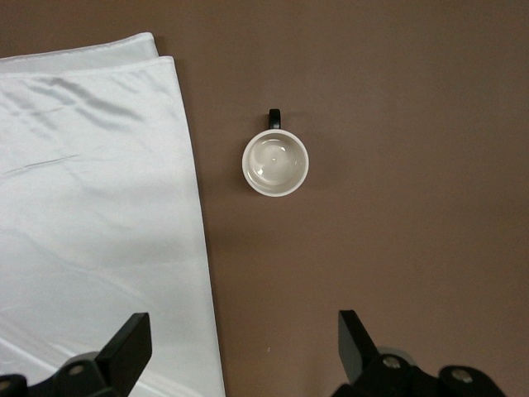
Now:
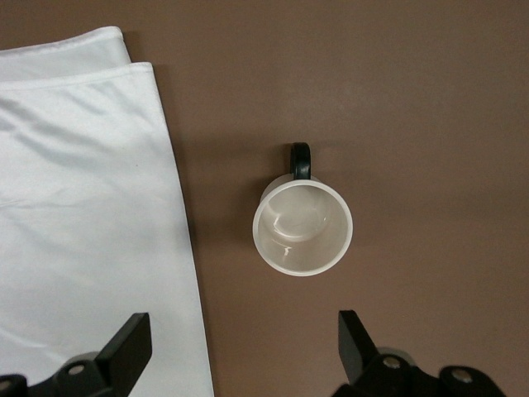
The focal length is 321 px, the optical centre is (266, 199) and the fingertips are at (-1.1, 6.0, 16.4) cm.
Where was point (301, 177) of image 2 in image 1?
[273, 129]
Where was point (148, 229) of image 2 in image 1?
[167, 176]
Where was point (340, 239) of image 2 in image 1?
[301, 171]
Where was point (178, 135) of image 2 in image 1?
[191, 107]
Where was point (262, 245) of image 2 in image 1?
[249, 176]
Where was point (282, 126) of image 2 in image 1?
[263, 100]
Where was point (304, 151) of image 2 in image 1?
[276, 113]
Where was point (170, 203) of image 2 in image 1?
[184, 156]
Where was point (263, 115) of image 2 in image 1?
[250, 93]
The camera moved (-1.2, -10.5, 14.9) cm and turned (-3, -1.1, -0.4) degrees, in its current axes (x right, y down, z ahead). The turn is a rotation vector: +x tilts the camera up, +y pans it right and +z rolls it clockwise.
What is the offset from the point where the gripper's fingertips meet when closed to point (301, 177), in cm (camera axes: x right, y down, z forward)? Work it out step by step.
Same point in image 1: (273, 129)
Lens distortion: small
Without the rotation = (273, 129) rotated by (3, 1.1, 0.4) degrees = (280, 111)
Shift in y = 111 - 177 = -66 px
Pixels from centre = 111 - 199 = -88 px
Depth = (focal length * move down - pixels from centre * move ahead) / shift = (321 * (-10.5) - (-88) * 14.9) / (-66) = (-3370.5 - (-1311.2)) / (-66) = -2059.3 / (-66) = 31.2 cm
Right of the camera = (x - centre x) * depth / focal length = (301 - 266) * 31.2 / 321 = 3.4 cm
Down from the camera = (y - centre y) * depth / focal length = (177 - 199) * 31.2 / 321 = -2.1 cm
Offset = (right, down, depth) - fingertips = (3.4, -2.1, 31.2) - (-1.1, 6.0, 16.4) = (4.5, -8.1, 14.8) cm
Between the fingers? no
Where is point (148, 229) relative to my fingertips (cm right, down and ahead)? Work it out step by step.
Same point in image 1: (167, 176)
Lens distortion: small
Without the rotation = (167, 176) rotated by (3, 1.1, 0.4) degrees = (173, 159)
Shift in y = 159 - 229 = -70 px
Pixels from centre = 159 - 199 = -40 px
Depth = (focal length * move down - pixels from centre * move ahead) / shift = (321 * (-10.5) - (-40) * 14.9) / (-70) = (-3370.5 - (-596)) / (-70) = -2774.5 / (-70) = 39.6 cm
Right of the camera = (x - centre x) * depth / focal length = (148 - 266) * 39.6 / 321 = -14.6 cm
Down from the camera = (y - centre y) * depth / focal length = (229 - 199) * 39.6 / 321 = 3.7 cm
Offset = (right, down, depth) - fingertips = (-14.6, 3.7, 39.6) - (-1.1, 6.0, 16.4) = (-13.5, -2.3, 23.2) cm
Between the fingers? no
